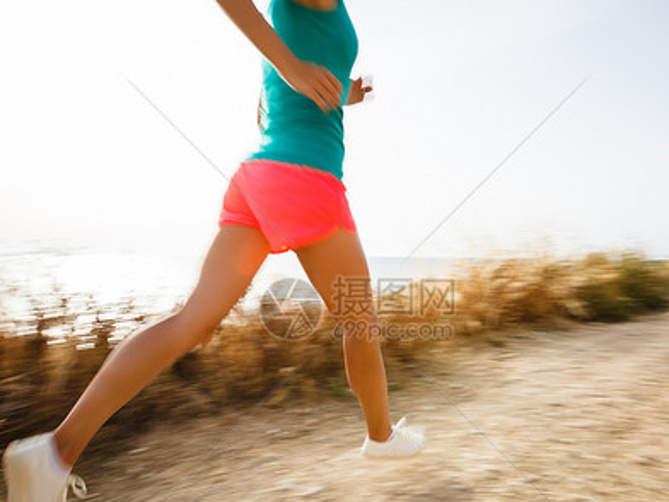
### How far are the pink shorts at (287, 204) and the white sneaker at (38, 489) from each other? Use feet. A rough figure will do. Just the number.
3

